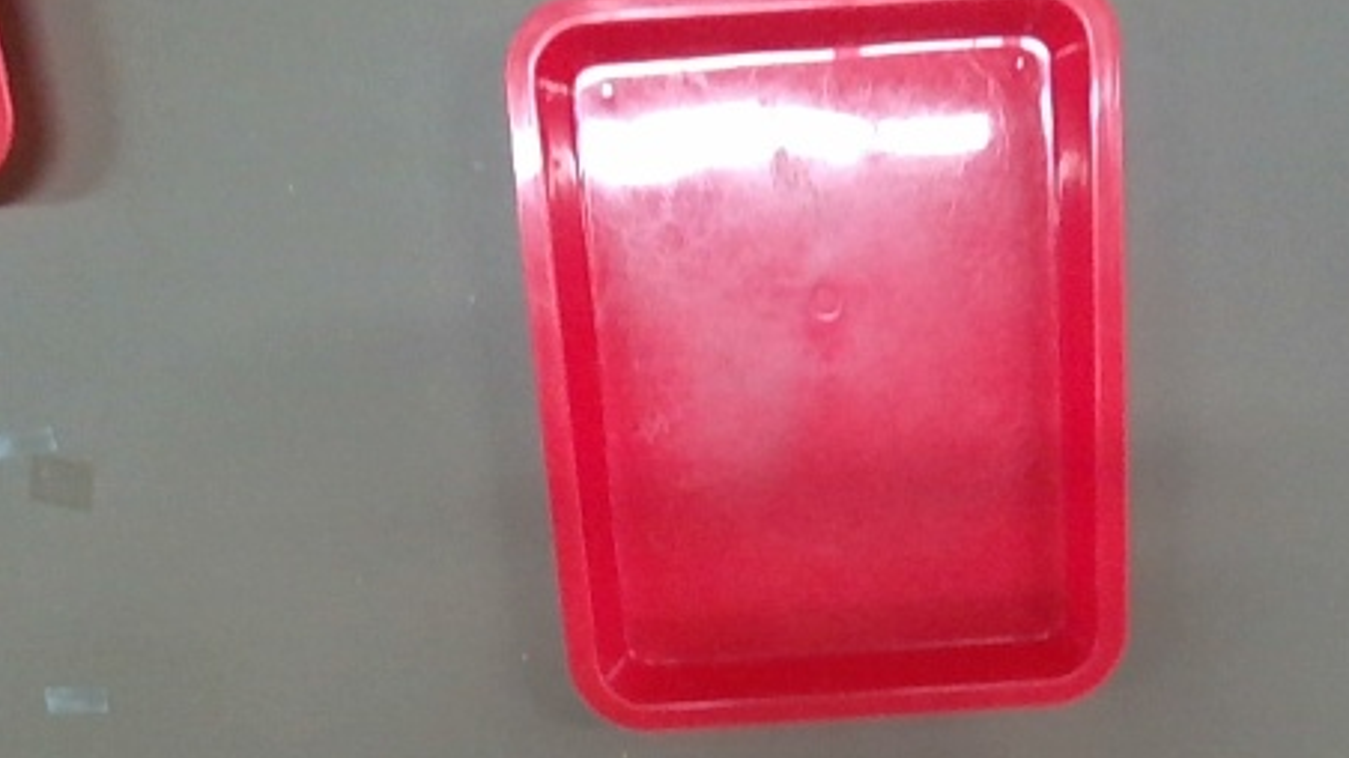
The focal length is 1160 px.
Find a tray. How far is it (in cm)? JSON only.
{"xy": [825, 377], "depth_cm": 54.5}
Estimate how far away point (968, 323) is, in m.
0.54
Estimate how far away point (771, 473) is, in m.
0.55
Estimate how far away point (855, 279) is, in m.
0.54
